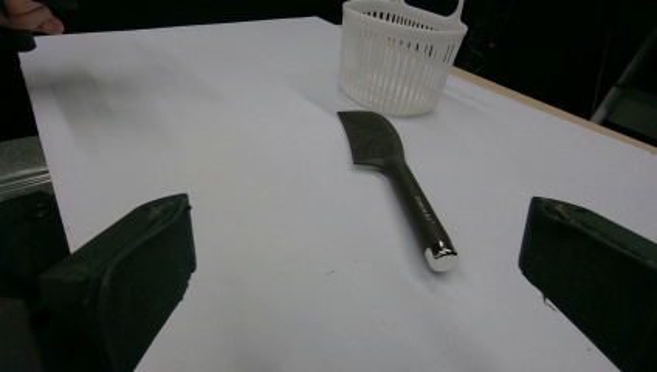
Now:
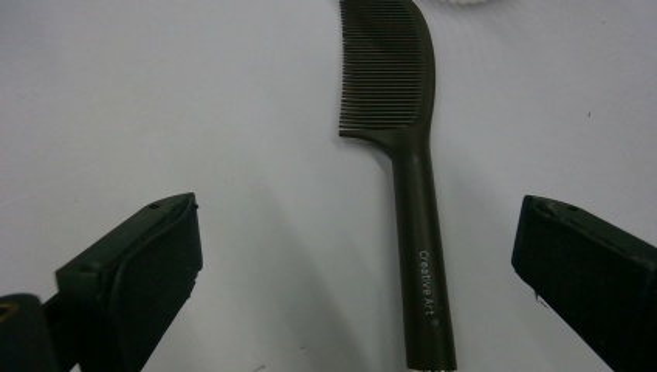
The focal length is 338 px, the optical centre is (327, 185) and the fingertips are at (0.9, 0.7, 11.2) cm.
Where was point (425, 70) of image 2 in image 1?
[393, 135]
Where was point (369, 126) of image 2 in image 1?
[368, 157]
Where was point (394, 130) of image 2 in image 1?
[384, 158]
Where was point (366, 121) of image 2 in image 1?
[366, 155]
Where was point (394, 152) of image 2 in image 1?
[387, 168]
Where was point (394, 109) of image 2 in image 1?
[381, 150]
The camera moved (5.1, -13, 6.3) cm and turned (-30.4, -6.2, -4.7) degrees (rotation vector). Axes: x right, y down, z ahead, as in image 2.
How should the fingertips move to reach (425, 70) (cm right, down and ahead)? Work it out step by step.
In image 1: (393, 135)
Lens distortion: small
With the camera's turn undone = (393, 135) rotated by (30.4, 6.2, 4.7) degrees = (470, -83)
Disparity in y = -83 - 70 = -153 px
Pixels from centre = -83 - 185 = -268 px
Depth = (focal length × move down - pixels from centre × move ahead) / disparity = (338 × (-13) - (-268) × 6.3) / (-153) = (-4394 - (-1688.4)) / (-153) = -2705.6 / (-153) = 17.7 cm
Right of the camera = (x - centre x) × depth / focal length = (425 - 327) × 17.7 / 338 = 5.1 cm
Down from the camera = (y - centre y) × depth / focal length = (70 - 185) × 17.7 / 338 = -6.0 cm
Offset = (right, down, depth) - fingertips = (5.1, -6.0, 17.7) - (0.9, 0.7, 11.2) = (4.2, -6.7, 6.5) cm
Between the fingers? no
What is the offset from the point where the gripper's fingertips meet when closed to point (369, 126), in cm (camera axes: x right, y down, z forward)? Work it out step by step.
In image 1: (368, 157)
Lens distortion: small
With the camera's turn undone = (368, 157) rotated by (30.4, 6.2, 4.7) degrees = (431, -49)
Disparity in y = -49 - 126 = -175 px
Pixels from centre = -49 - 185 = -234 px
Depth = (focal length × move down - pixels from centre × move ahead) / disparity = (338 × (-13) - (-234) × 6.3) / (-175) = (-4394 - (-1474.2)) / (-175) = -2919.8 / (-175) = 16.7 cm
Right of the camera = (x - centre x) × depth / focal length = (369 - 327) × 16.7 / 338 = 2.1 cm
Down from the camera = (y - centre y) × depth / focal length = (126 - 185) × 16.7 / 338 = -2.9 cm
Offset = (right, down, depth) - fingertips = (2.1, -2.9, 16.7) - (0.9, 0.7, 11.2) = (1.2, -3.6, 5.5) cm
Between the fingers? no
